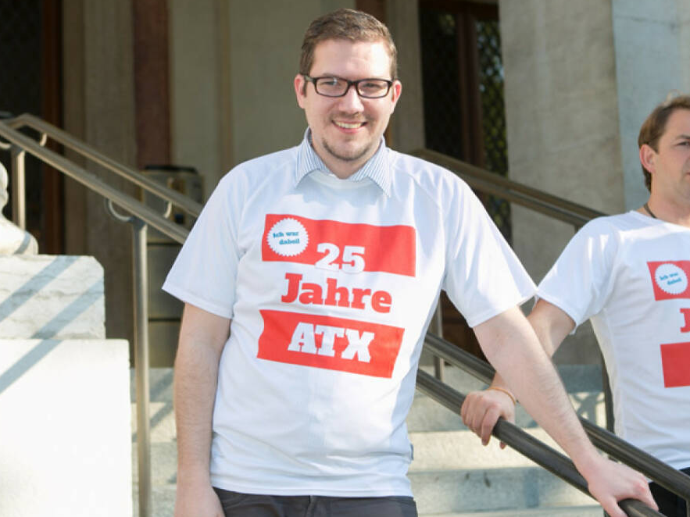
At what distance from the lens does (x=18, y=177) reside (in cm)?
497

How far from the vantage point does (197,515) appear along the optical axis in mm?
2019

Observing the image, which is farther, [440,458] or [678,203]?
[440,458]

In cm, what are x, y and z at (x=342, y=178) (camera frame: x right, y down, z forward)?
(0, -13, 217)

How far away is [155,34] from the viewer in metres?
9.36

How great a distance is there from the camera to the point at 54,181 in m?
9.16

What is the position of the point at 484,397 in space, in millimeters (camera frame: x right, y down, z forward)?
(251, 252, 2406)

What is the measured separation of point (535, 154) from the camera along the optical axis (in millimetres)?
6652

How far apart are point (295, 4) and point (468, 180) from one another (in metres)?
3.58

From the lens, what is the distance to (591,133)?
637 cm

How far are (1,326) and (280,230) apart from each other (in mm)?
1996

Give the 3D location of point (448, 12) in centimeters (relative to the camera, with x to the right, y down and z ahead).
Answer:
(88, -210, 1123)

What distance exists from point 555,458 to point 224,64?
23.5 ft

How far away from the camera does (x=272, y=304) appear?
2.08 m

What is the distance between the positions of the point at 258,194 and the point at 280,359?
284 millimetres

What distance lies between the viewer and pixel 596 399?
5659 mm

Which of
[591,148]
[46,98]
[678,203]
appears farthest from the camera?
[46,98]

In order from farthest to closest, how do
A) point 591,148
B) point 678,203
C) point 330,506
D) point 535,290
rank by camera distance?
point 591,148 → point 678,203 → point 535,290 → point 330,506

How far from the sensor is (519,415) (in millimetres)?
5458

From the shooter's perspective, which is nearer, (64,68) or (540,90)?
(540,90)

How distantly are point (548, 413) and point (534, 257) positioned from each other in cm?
445

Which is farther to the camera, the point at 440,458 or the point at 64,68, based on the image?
the point at 64,68

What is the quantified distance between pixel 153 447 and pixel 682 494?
241 centimetres
